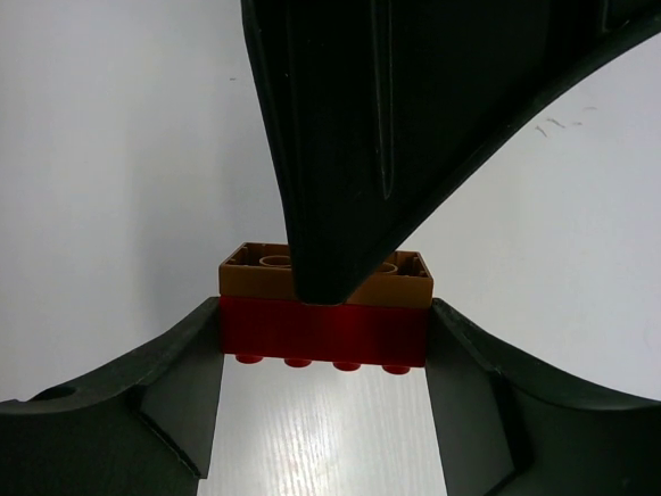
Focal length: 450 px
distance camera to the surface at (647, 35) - 7.6 centimeters
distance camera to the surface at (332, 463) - 30.5 centimeters
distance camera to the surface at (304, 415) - 30.8 centimeters
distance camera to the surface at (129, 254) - 30.8 centimeters
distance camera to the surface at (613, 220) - 37.5 centimeters
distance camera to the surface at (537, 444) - 6.7 centimeters
